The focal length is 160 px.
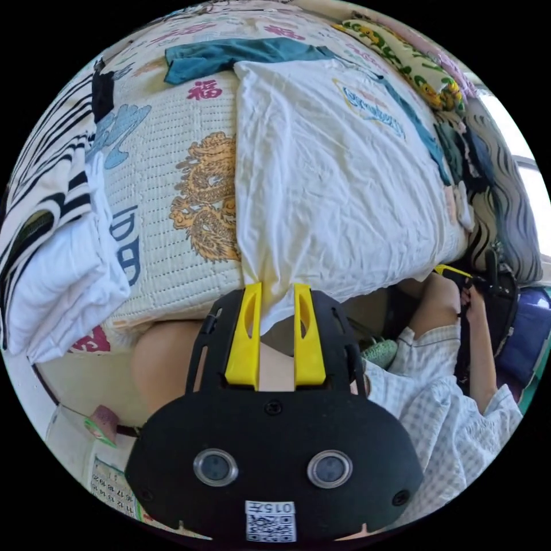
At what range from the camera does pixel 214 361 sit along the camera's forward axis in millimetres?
66

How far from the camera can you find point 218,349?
0.236 feet

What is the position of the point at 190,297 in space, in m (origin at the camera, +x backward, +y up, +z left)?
(-0.180, -0.020, 0.105)

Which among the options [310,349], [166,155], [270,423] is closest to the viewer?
[270,423]

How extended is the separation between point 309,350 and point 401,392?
390mm

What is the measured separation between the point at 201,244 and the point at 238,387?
16.5 cm

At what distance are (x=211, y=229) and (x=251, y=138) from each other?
14.0 cm

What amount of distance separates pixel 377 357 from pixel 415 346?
154mm

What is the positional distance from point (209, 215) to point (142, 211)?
94mm

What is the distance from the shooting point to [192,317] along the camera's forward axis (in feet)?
0.637

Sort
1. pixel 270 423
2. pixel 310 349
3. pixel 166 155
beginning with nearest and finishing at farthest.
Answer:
pixel 270 423 < pixel 310 349 < pixel 166 155

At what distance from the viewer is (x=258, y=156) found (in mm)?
171

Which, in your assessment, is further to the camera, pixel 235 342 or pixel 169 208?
pixel 169 208

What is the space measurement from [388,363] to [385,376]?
122 mm

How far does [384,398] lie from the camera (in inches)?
9.43

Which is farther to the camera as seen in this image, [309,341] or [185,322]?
[185,322]

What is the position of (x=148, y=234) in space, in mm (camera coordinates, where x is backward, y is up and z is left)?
(-157, 57, 159)

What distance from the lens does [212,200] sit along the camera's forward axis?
0.180 m

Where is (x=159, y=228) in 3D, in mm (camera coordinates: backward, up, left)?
(-161, 65, 145)

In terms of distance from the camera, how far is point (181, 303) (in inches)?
6.99

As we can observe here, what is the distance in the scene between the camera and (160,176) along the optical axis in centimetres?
15.3

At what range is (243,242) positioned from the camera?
0.183 meters

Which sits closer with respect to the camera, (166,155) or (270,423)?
(270,423)
